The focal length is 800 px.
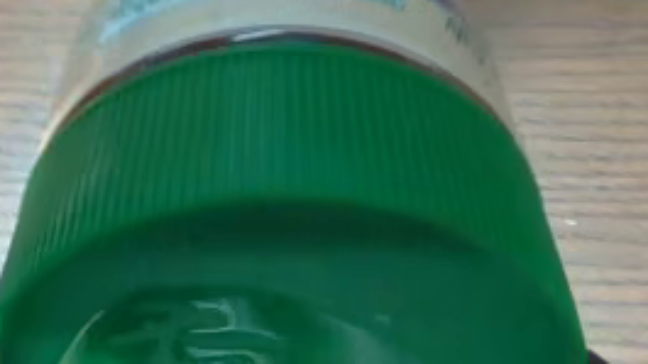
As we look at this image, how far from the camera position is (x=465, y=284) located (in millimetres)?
79

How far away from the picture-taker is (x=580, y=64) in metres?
0.180

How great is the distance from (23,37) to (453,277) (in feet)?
0.466

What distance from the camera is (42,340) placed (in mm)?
79

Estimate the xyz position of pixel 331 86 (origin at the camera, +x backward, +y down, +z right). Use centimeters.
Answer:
(-8.4, -1.0, 0.1)

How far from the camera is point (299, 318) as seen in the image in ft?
0.262

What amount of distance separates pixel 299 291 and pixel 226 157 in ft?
0.049

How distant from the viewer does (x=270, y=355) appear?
0.269 feet

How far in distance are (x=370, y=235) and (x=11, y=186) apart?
0.145 meters

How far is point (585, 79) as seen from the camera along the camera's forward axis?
18.1cm

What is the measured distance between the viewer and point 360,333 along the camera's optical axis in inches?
3.20

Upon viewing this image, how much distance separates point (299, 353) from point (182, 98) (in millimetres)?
29

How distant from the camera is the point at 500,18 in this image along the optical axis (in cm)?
17.8

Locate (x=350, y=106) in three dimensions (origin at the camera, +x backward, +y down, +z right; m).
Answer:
(-0.083, -0.008, 0.003)

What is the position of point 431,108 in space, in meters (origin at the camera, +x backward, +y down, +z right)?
(-0.088, -0.008, 0.012)

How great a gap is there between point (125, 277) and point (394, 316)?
27 mm

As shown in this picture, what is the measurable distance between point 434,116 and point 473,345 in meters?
0.024

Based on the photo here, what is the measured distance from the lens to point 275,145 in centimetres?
7.8
